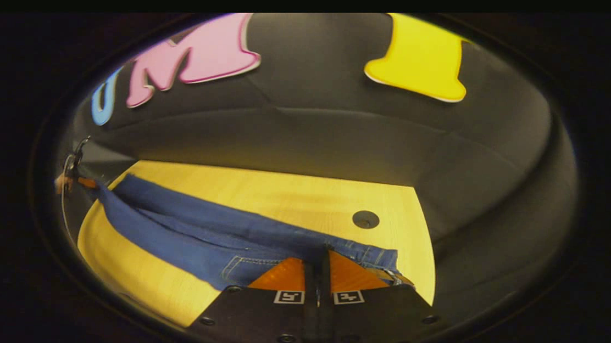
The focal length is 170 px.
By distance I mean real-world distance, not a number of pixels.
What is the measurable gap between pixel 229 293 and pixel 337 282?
68mm

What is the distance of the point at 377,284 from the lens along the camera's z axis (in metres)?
0.07

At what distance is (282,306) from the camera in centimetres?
5.3

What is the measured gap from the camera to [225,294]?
0.183ft

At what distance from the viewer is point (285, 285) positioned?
0.08 m

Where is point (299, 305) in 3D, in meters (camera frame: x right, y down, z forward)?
(-0.005, 0.073, 0.054)

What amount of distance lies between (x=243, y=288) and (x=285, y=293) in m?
0.03

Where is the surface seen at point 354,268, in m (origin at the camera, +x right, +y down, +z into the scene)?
(0.036, 0.080, 0.099)

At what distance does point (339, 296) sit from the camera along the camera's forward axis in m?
0.06

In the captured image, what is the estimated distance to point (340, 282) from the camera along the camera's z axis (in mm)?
79

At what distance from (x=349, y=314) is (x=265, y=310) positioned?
4.0 centimetres

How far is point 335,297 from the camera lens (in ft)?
0.20

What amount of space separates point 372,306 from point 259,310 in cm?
5.6

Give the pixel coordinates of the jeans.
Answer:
(221, 242)

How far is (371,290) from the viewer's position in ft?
0.20
